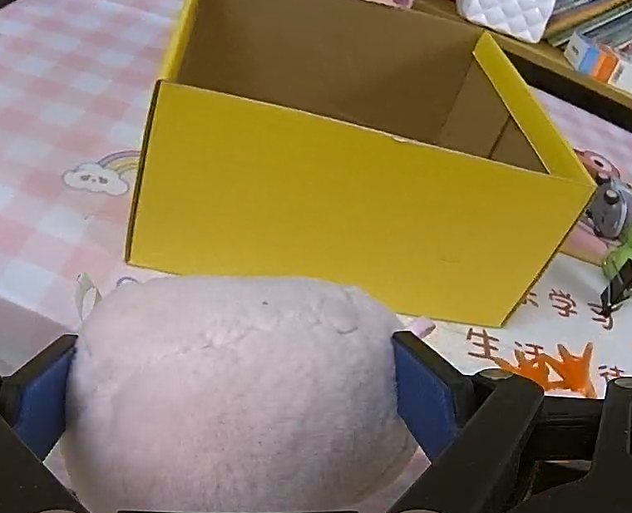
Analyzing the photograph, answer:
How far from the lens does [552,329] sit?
0.421 metres

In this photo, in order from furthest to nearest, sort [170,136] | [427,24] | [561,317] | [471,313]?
[427,24], [561,317], [471,313], [170,136]

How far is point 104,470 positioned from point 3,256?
24.3cm

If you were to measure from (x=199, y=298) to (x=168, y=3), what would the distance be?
0.582 meters

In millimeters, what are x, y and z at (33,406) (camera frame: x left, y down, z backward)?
(50, 28, -102)

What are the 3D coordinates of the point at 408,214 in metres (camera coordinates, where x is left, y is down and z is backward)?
(-0.050, -0.022, -0.335)

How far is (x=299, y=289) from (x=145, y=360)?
37mm

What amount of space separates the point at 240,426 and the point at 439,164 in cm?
22.5

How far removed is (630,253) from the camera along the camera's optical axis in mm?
470

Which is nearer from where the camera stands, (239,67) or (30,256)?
(30,256)

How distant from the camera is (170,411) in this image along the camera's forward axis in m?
0.111

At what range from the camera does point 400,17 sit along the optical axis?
18.91 inches

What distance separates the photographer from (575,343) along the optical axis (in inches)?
16.40

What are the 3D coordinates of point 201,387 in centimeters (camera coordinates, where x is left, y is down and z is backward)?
(2.1, 2.5, -11.4)

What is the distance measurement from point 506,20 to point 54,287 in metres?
0.683

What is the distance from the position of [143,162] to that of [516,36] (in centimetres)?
65.0

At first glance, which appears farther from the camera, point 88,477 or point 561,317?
point 561,317

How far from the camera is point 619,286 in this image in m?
0.443

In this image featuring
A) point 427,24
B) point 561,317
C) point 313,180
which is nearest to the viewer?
point 313,180

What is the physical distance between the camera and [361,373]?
0.127 m

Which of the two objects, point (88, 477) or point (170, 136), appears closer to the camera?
point (88, 477)

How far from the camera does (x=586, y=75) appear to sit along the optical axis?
78.4cm

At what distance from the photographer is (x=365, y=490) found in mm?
126
